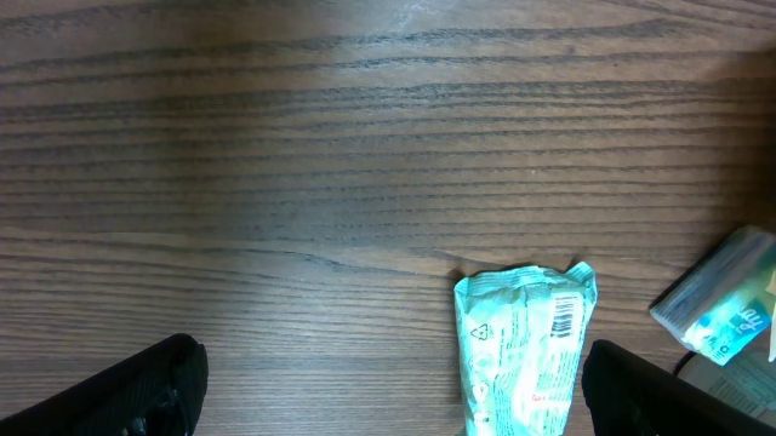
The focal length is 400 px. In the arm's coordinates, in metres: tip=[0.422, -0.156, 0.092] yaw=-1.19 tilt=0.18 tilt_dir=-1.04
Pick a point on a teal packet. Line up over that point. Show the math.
Teal packet: pixel (524, 307)
Going straight down, the gripper lands at: (350, 205)
Offset right in the image ≈ 0.085 m
Offset up in the image ≈ -0.054 m
Image right, in the arm's axes = (cos(yaw), sin(yaw)) = (cos(-1.19), sin(-1.19)) = (0.372, -0.928)
Image up, in the arm's axes = (-sin(yaw), cos(yaw)) = (0.928, 0.372)
Move = offset right · image right + offset up · image up = 0.085 · (0.372, -0.928) + (-0.054) · (0.928, 0.372) = (-0.018, -0.099) m
New position = tip + move = (0.422, -0.156) + (-0.018, -0.099) = (0.404, -0.255) m
Length of the move = √((-0.018)² + (-0.099)²) = 0.101 m
Already lined up (within 0.02 m)? 0.101 ≥ 0.02, so no
